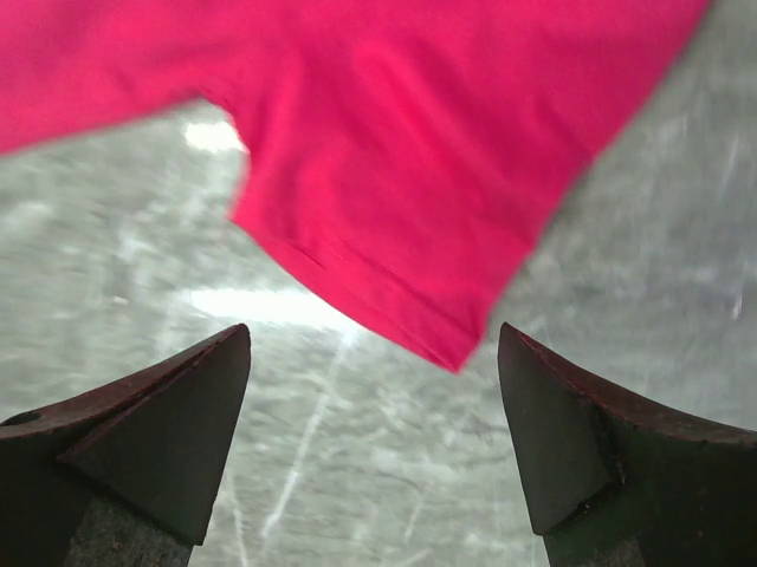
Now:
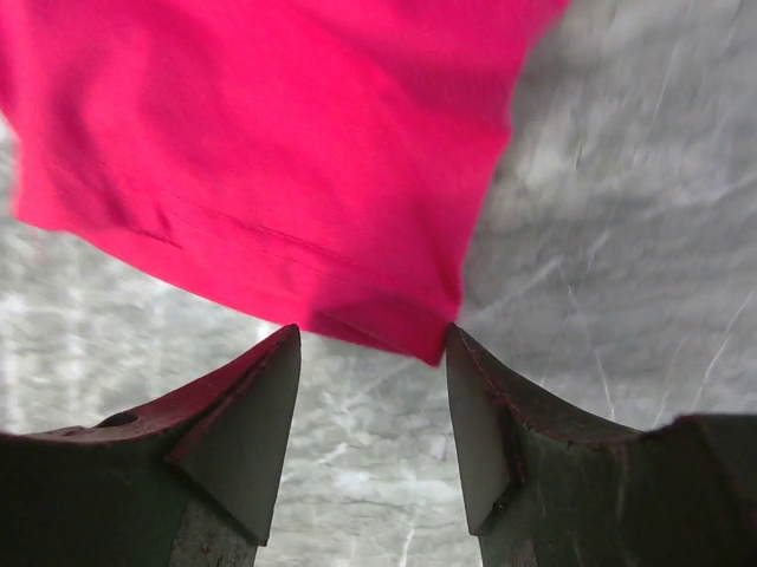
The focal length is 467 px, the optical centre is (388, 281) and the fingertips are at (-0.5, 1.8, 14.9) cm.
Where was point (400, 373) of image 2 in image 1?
[432, 379]
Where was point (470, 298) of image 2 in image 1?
[486, 334]
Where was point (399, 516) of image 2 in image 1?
[412, 491]
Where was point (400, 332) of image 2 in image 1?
[441, 348]
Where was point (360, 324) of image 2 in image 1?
[418, 338]
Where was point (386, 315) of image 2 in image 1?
[431, 338]
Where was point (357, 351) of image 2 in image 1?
[407, 359]
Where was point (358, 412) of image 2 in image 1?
[399, 405]
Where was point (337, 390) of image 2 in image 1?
[388, 386]
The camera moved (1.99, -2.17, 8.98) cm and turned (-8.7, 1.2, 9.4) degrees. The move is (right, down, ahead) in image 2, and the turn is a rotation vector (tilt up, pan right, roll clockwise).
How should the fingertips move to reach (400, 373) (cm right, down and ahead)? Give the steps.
Same point in image 1: (432, 379)
Lens distortion: small
Without the rotation = (432, 379) rotated by (8.7, -1.2, -9.4) degrees = (431, 299)
Parallax in y = 299 - 373 = -74 px
Pixels from centre = 299 - 281 = 18 px
Depth = (focal length × move down - pixels from centre × move ahead) / parallax = (467 × (-2.17) - 18 × 8.98) / (-74) = (-1013.39 - 161.64) / (-74) = -1175.03 / (-74) = 15.9 cm
Right of the camera = (x - centre x) × depth / focal length = (400 - 388) × 15.9 / 467 = 0.4 cm
Down from the camera = (y - centre y) × depth / focal length = (373 - 281) × 15.9 / 467 = 3.1 cm
Offset = (right, down, depth) - fingertips = (0.4, 3.1, 15.9) - (-0.5, 1.8, 14.9) = (0.9, 1.3, 1.0) cm
Between the fingers? maybe
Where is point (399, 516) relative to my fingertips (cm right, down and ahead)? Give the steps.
Same point in image 1: (412, 491)
Lens distortion: small
Without the rotation = (412, 491) rotated by (8.7, -1.2, -9.4) degrees = (428, 405)
Parallax in y = 405 - 516 = -111 px
Pixels from centre = 405 - 281 = 124 px
Depth = (focal length × move down - pixels from centre × move ahead) / parallax = (467 × (-2.17) - 124 × 8.98) / (-111) = (-1013.39 - 1113.52) / (-111) = -2126.91 / (-111) = 19.2 cm
Right of the camera = (x - centre x) × depth / focal length = (399 - 388) × 19.2 / 467 = 0.5 cm
Down from the camera = (y - centre y) × depth / focal length = (516 - 281) × 19.2 / 467 = 9.7 cm
Offset = (right, down, depth) - fingertips = (0.5, 9.7, 19.2) - (-0.5, 1.8, 14.9) = (1.0, 7.9, 4.3) cm
Between the fingers? no
